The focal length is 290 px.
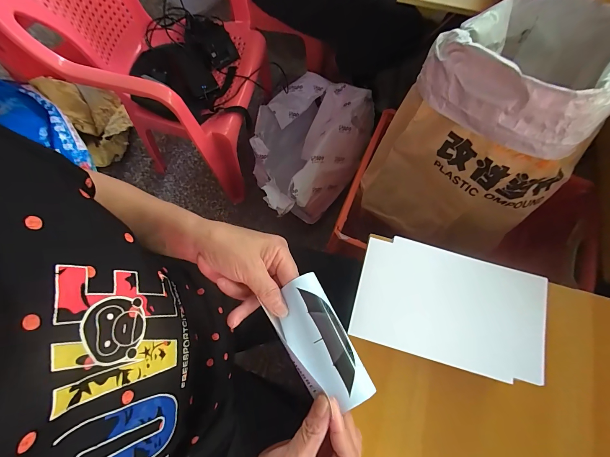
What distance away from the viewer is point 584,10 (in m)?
0.535

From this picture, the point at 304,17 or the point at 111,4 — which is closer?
the point at 111,4

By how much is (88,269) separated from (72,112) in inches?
41.54

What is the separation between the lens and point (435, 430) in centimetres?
36.2

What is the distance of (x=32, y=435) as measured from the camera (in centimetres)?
16.3

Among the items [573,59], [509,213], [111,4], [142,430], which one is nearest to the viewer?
[142,430]

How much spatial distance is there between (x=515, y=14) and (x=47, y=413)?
2.665ft

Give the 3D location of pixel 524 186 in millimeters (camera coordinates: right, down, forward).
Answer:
(344, -65, 461)

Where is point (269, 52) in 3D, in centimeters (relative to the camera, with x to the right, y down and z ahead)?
(-15.6, -77.7, 129.9)

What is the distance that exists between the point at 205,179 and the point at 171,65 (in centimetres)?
37.0

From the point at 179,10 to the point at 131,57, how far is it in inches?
7.28

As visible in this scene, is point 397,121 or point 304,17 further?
point 304,17

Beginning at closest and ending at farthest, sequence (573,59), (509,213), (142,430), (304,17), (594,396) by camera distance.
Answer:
(142,430) → (594,396) → (509,213) → (573,59) → (304,17)

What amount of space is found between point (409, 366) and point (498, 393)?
0.118m

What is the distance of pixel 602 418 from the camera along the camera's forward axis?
0.379 metres

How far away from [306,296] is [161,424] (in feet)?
0.530

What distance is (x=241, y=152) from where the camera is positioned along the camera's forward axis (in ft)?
3.514

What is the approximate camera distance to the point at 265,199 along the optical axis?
2.722 feet

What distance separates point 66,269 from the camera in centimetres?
20.5

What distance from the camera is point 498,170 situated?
1.507 feet

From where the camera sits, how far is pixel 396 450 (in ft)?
1.180

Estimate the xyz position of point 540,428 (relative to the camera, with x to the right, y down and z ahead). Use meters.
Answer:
(0.296, 0.252, 0.370)

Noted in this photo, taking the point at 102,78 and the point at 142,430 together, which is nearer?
the point at 142,430
